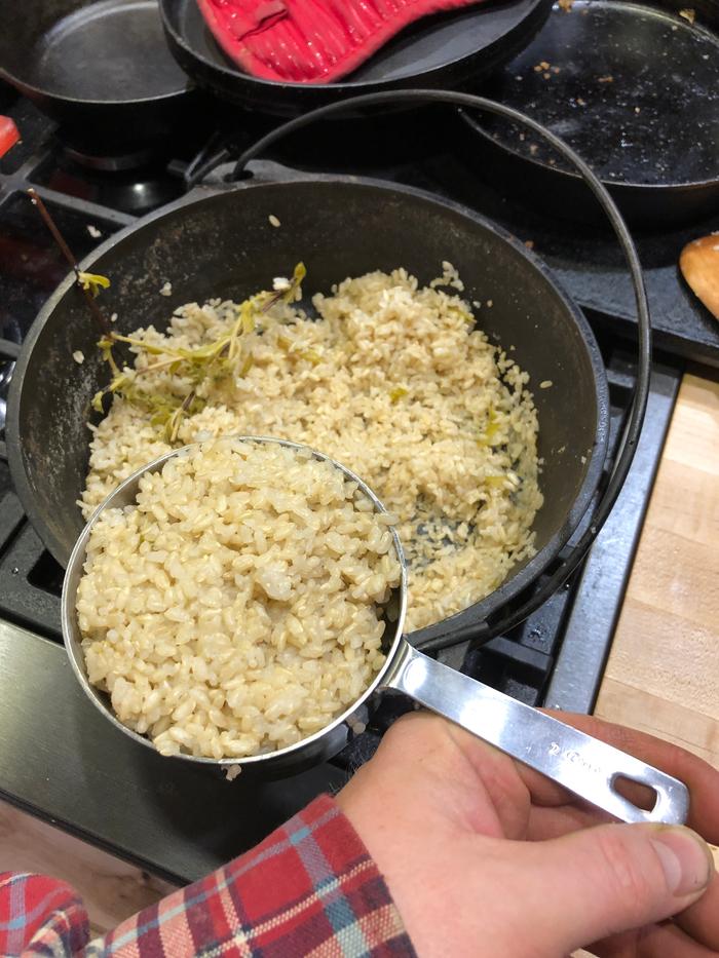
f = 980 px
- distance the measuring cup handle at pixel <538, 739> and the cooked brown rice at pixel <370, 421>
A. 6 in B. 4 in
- A
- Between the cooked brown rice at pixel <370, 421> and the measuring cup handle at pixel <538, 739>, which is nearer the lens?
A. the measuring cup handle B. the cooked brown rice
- A
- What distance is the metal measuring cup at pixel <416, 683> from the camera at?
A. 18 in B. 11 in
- B
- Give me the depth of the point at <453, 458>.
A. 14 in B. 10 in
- A
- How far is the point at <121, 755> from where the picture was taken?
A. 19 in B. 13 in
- B
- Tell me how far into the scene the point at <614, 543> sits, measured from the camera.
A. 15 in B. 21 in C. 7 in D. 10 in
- A
